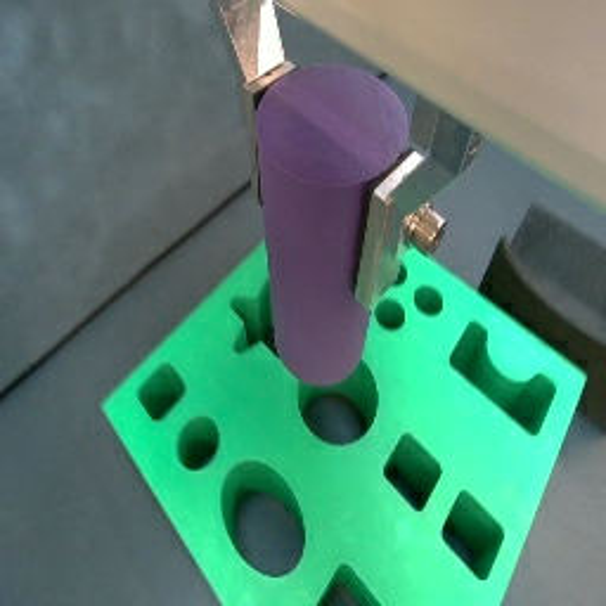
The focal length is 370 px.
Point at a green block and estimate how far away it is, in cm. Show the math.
Position in the image: (465, 415)
Endpoints: (114, 427), (566, 427)
Apparent size = 566 - 114 = 452 px
Actual size ≈ 28.3 cm
Depth = focal length · actual size / apparent size = 370 · 28.3 / 452 = 23.2 cm
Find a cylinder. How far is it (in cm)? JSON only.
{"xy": [325, 133], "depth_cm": 11.6}
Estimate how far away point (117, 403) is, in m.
0.24
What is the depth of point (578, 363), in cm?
26.6
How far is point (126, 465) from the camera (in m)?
0.27
